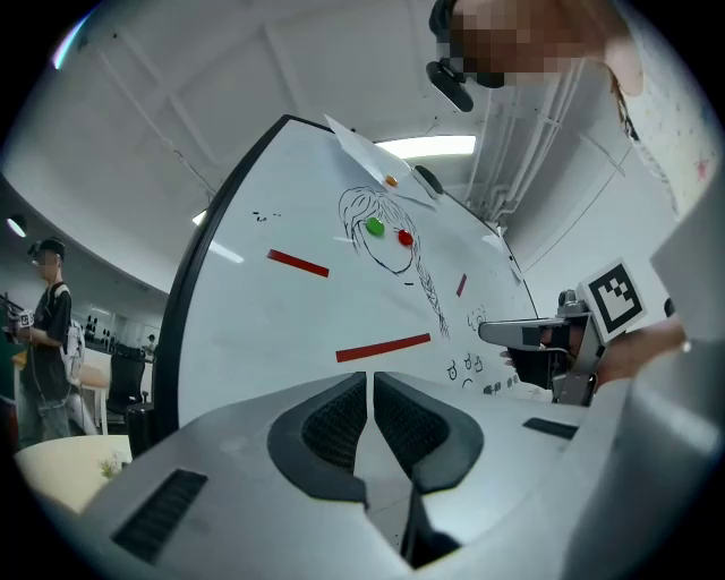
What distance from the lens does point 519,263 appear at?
2459mm

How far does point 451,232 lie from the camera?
1.299 feet

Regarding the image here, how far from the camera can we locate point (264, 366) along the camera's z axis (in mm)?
116

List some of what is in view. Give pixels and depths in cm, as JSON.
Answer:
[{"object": "red magnet", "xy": [404, 238], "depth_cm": 26.8}]

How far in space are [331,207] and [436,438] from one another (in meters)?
0.254

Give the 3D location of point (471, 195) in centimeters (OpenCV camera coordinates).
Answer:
(161.6, -145.3, 217.1)

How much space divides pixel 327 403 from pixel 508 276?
741mm

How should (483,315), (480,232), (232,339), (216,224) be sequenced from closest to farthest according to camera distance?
(232,339)
(216,224)
(483,315)
(480,232)

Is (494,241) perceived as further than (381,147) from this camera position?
Yes

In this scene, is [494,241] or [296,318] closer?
[296,318]

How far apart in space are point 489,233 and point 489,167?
81.77 inches

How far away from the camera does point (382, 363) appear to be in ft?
0.546

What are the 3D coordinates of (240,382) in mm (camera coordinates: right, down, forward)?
(-93, 69, 102)

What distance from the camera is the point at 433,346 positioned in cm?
21.0

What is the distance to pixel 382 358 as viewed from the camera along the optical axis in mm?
169

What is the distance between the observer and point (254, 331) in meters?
0.122

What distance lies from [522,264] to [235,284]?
371.2cm

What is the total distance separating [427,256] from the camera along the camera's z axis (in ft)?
0.945
